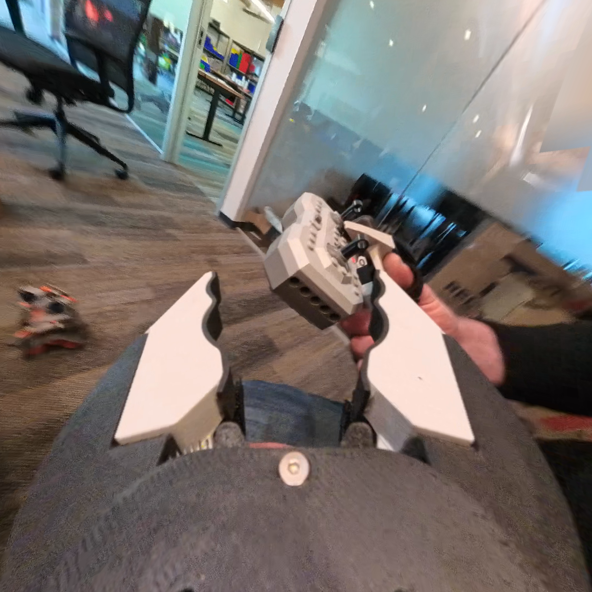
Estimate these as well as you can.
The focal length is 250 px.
Question: Which one is farther, camera-wise: the grey brick-built block at pixel (312, 265) or the black office chair at pixel (64, 96)?
Answer: black office chair

Question: Which is the far one, the spot at pixel (215, 269) or the spot at pixel (227, 165)?
Answer: spot at pixel (227, 165)

Question: am i right that the spot at pixel (504, 206) is further from camera than the spot at pixel (352, 130)
Answer: No.

Question: From the camera's point of view, is the spot at pixel (473, 301) more than 80 centimetres away?
Answer: Yes.

Question: Compute the depth of the spot at pixel (268, 505) in camera coordinates. (Unit: centimeters) Leave out the unit.
Answer: 4

Question: If I'm looking through this camera, how far away is the spot at pixel (178, 290), in centimeters? Leave out the unit.
Answer: 118

